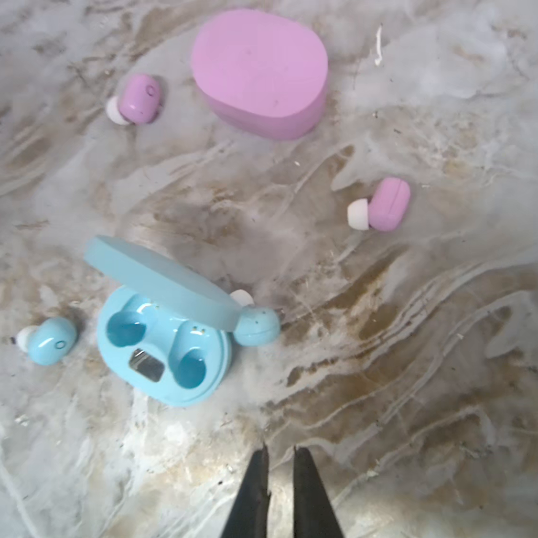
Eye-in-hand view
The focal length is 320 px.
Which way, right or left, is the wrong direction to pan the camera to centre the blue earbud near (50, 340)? Right
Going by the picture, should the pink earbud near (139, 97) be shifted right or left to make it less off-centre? Right
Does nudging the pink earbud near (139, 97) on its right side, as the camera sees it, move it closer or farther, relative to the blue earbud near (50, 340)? Closer
